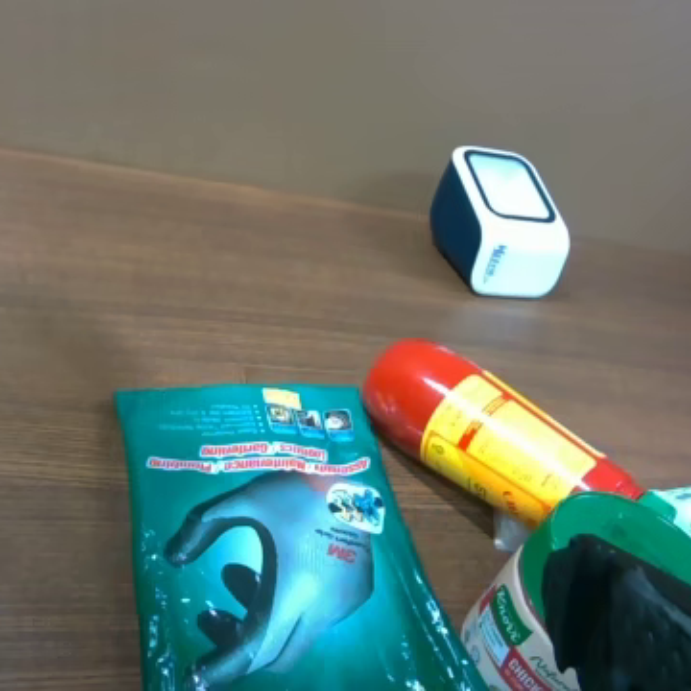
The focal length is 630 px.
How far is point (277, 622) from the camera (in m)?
0.24
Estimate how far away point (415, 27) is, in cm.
54.1
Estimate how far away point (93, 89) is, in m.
0.55
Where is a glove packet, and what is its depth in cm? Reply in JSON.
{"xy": [286, 603], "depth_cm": 24.6}
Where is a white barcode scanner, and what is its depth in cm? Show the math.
Location: (496, 219)
Edge pixels: (430, 212), (567, 235)
Size in pixels = √((567 − 430)² + (235 − 212)²) = 139 px
Physical size ≈ 12.0 cm
Depth = focal length × physical size ÷ size in pixels = 630 × 12.0 ÷ 139 = 54.4 cm
